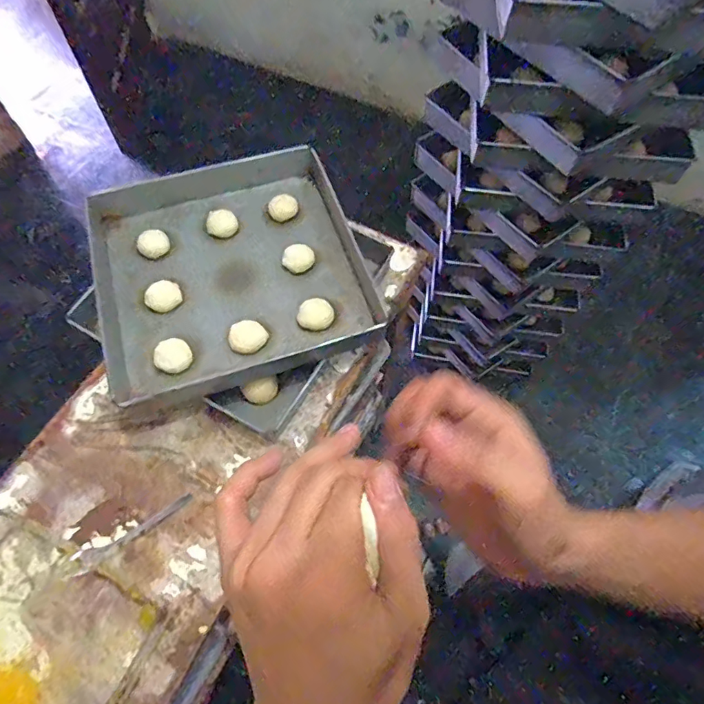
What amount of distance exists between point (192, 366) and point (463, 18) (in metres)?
0.794

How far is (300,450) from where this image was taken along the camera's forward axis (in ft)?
2.503

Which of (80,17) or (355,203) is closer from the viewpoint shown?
(355,203)

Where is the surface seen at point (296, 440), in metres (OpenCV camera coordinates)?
(-0.089, 0.142, 0.769)

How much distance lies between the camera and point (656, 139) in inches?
34.19

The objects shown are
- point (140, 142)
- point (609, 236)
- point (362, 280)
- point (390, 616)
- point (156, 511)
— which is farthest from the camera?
point (140, 142)

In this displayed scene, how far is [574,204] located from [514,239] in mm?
170

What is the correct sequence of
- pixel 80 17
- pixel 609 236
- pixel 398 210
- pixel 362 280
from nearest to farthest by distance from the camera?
pixel 362 280, pixel 609 236, pixel 398 210, pixel 80 17

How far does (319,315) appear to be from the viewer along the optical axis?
77.8 cm

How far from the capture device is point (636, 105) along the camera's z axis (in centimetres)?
80.3

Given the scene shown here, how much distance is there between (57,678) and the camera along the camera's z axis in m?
0.616

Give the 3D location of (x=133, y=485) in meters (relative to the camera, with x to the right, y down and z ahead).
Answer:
(-0.336, 0.205, 0.736)

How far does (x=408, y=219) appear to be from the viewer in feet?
4.577

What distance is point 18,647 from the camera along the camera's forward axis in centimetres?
62.9

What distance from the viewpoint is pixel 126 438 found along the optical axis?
0.771 meters

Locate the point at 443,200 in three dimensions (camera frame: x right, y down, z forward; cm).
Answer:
(23.8, -39.6, 125.1)

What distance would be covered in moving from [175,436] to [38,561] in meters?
0.245

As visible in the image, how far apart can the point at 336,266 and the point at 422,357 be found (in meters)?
0.866

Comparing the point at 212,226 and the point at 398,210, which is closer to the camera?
the point at 212,226

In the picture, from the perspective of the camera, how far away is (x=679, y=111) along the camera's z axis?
819 millimetres

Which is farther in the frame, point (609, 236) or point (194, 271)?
point (609, 236)

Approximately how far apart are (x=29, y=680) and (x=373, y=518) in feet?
2.216

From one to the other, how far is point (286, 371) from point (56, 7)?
1754mm
